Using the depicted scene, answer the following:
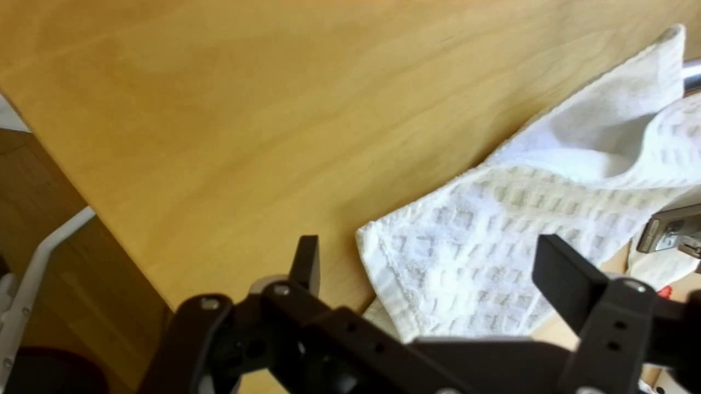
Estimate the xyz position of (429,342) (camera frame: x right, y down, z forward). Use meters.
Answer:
(0.018, 0.035, 0.097)

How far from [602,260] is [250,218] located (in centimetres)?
28.2

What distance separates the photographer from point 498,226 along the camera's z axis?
0.252 metres

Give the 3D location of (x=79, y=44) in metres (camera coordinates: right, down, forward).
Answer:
(-0.090, -0.051, 0.132)

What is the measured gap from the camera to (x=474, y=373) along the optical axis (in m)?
0.086

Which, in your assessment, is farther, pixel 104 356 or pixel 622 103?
pixel 104 356

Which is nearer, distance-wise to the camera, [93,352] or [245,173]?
[245,173]

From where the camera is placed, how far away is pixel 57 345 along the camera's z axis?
97.6cm

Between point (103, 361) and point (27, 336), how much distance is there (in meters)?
0.193

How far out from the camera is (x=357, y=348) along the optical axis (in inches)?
3.32

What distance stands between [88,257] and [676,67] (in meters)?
1.092

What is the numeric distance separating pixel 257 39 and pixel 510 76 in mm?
138

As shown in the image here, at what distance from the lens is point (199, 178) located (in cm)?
16.7

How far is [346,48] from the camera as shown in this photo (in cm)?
17.2

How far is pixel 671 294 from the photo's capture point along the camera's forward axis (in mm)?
449

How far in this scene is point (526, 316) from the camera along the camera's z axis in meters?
0.291

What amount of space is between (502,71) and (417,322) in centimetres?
15.1

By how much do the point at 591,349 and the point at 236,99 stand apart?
142mm

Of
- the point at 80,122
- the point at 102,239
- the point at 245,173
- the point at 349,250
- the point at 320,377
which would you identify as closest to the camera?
the point at 320,377

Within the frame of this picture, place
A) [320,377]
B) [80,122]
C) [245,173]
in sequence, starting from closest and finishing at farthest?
[320,377]
[80,122]
[245,173]

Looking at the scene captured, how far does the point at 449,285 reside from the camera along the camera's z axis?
248 mm

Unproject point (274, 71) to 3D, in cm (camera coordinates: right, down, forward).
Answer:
(-3.2, -5.2, 16.2)

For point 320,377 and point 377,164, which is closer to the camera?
point 320,377
